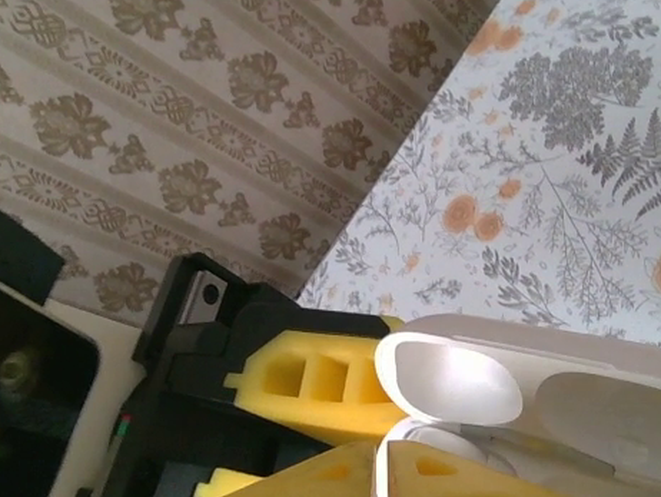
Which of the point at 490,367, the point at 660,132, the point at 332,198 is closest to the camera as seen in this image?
the point at 490,367

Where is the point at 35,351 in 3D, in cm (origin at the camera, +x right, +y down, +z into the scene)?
(-5.4, 1.9, 10.7)

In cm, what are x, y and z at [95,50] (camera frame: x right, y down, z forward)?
(-22.5, -18.9, 55.3)

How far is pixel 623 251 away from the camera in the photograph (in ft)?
1.290

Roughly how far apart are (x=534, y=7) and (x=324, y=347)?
560mm

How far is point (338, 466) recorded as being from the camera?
8.1 cm

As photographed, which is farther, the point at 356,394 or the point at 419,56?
the point at 419,56

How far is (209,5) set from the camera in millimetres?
575

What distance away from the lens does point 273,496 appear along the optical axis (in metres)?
0.072

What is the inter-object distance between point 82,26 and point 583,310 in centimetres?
50.9

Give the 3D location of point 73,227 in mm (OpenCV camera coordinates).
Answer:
(-273, -23, 617)

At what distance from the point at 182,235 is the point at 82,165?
0.132 meters

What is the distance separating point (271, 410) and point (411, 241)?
1.499ft

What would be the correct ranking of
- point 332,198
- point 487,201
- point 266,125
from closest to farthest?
point 487,201
point 266,125
point 332,198

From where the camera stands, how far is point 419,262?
0.549 m

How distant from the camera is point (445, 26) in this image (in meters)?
0.685

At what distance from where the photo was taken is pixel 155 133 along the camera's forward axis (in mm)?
609

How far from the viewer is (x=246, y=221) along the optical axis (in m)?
0.695

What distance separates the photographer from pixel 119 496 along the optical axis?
13.1 centimetres

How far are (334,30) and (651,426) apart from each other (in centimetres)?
62.0

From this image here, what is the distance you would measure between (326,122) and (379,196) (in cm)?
11.9

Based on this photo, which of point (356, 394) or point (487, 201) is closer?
point (356, 394)

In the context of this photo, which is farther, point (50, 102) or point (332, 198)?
point (332, 198)
